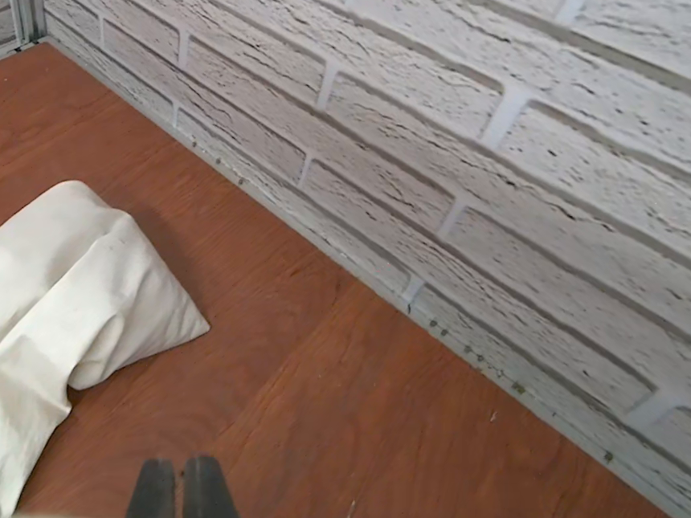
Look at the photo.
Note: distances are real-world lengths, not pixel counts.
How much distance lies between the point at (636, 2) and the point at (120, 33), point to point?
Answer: About 0.505 metres.
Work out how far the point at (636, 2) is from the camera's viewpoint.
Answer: About 0.354 metres.
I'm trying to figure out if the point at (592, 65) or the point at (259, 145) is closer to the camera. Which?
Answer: The point at (592, 65).
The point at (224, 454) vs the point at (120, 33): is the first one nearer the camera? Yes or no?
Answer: Yes.
